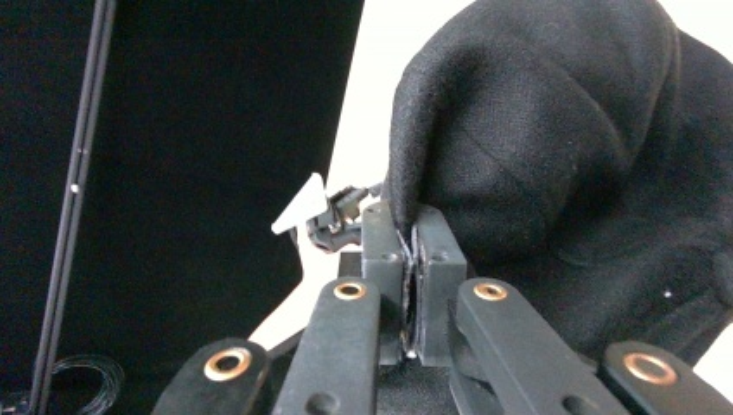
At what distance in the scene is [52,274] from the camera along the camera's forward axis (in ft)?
3.238

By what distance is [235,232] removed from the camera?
4.079 feet

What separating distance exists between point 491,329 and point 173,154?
118.6 centimetres

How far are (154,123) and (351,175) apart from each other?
0.669 metres

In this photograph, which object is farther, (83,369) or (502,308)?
(83,369)

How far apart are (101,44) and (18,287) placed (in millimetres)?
658

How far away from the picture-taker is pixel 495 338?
6.1 centimetres

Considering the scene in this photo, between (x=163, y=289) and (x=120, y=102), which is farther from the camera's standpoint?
(x=163, y=289)

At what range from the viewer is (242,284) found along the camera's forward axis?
4.275ft

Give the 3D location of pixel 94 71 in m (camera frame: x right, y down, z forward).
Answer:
(-0.677, -0.337, 0.929)

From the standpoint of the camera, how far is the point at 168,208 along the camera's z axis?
111.4cm

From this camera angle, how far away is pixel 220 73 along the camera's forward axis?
109.6 cm

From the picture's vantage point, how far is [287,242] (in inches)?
53.21

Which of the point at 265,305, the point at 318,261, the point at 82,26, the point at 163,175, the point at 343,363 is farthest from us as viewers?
the point at 265,305

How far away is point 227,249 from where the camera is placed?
124.2 centimetres

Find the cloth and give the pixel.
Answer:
(555,140)

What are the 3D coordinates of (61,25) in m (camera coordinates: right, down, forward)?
(-0.718, -0.429, 0.880)

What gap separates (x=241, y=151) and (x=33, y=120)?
1.632ft
